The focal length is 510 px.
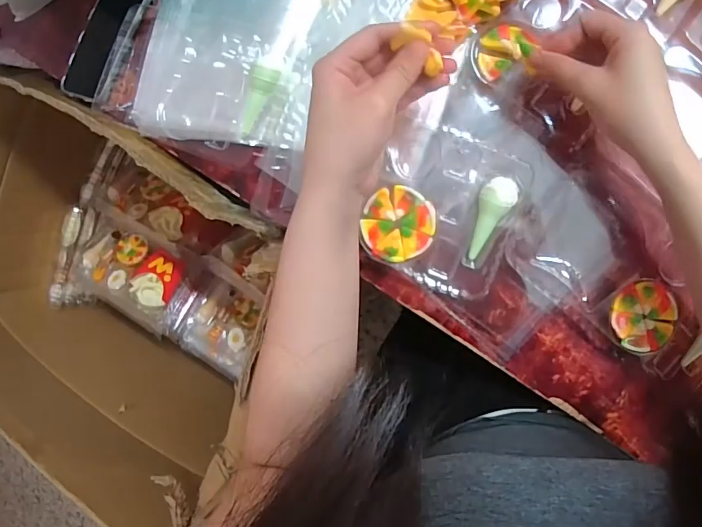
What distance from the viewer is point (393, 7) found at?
382 millimetres

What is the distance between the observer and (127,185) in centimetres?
77.6

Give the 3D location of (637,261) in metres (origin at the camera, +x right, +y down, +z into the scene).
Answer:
(0.225, -0.007, 0.356)

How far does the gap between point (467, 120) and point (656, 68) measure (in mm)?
163

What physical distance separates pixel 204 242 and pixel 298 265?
1.628ft

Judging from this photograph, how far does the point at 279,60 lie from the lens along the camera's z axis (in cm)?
40.4

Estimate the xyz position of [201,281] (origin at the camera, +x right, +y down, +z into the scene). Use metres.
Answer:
(-0.239, 0.022, 0.782)

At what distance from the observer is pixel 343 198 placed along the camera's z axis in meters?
0.316

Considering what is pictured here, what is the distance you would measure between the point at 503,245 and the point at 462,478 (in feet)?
0.677

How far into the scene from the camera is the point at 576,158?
366 millimetres

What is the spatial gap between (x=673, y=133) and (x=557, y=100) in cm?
12.7

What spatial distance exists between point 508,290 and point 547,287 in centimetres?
3.1

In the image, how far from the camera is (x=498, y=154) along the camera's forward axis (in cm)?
38.1

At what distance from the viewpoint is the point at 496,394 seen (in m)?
0.422

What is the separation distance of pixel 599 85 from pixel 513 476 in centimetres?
22.9

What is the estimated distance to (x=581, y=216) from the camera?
0.365 m

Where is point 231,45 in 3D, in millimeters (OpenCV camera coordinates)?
(-110, -190, 403)

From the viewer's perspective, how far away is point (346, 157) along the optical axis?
0.304 meters
